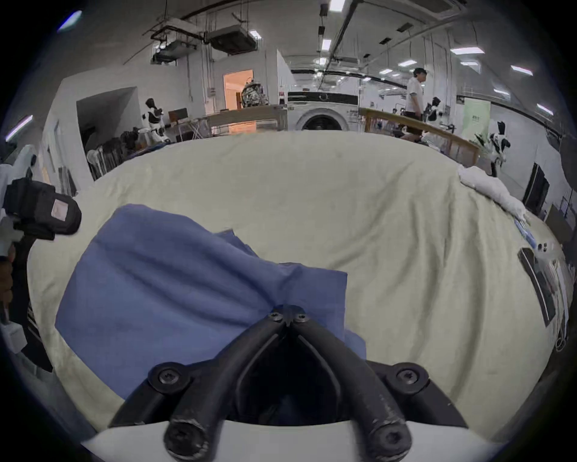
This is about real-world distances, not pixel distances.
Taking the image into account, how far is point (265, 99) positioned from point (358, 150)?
1441 millimetres

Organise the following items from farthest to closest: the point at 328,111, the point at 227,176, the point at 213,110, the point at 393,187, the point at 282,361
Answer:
the point at 213,110 > the point at 328,111 > the point at 227,176 > the point at 393,187 > the point at 282,361

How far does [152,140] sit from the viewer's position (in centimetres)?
340.3

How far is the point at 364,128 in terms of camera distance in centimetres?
125.1

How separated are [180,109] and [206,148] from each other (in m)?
5.63

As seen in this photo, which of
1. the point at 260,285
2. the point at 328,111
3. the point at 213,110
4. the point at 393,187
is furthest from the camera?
the point at 213,110

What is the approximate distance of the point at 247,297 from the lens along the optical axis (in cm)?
10.9

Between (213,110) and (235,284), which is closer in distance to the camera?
(235,284)

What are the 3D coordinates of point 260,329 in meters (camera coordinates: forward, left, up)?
(0.067, 0.012, -0.044)

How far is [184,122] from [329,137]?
5.84 metres

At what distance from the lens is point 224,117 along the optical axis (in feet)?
4.33

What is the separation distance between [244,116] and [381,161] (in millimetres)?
1449

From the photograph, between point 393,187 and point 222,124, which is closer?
point 393,187

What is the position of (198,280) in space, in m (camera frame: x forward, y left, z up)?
(0.109, 0.065, -0.036)

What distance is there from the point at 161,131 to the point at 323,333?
14.282 feet

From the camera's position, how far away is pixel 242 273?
0.11 metres

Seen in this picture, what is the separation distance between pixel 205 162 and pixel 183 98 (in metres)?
6.46

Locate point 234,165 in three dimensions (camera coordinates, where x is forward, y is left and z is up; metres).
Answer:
(0.356, 0.121, 0.148)

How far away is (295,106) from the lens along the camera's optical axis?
3.759 ft

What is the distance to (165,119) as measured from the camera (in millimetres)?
3627

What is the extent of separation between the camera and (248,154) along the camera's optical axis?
1.349 feet

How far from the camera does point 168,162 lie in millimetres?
466

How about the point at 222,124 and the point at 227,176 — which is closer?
the point at 227,176
